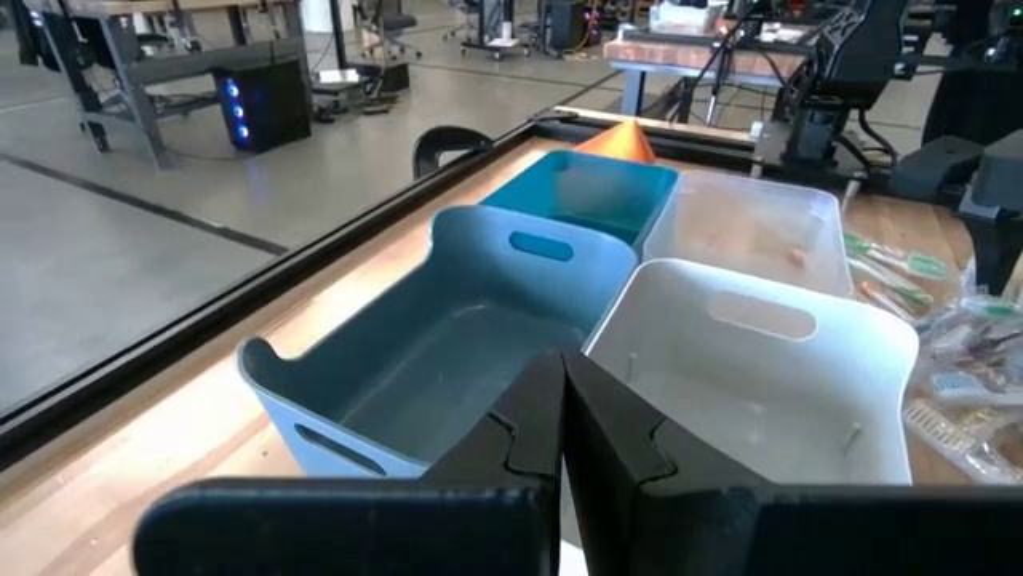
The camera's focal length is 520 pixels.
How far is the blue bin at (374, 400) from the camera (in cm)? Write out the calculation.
Real size ≈ 21.3 cm
Edge pixels: (285, 439), (597, 233)
Apparent size = sqrt((597 - 285)^2 + (439 - 233)^2) = 374 px
Depth = focal length * real size / apparent size = 520 * 21.3 / 374 = 29.6 cm
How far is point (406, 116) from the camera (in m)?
3.98
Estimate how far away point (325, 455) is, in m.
0.22
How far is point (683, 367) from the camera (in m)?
0.33
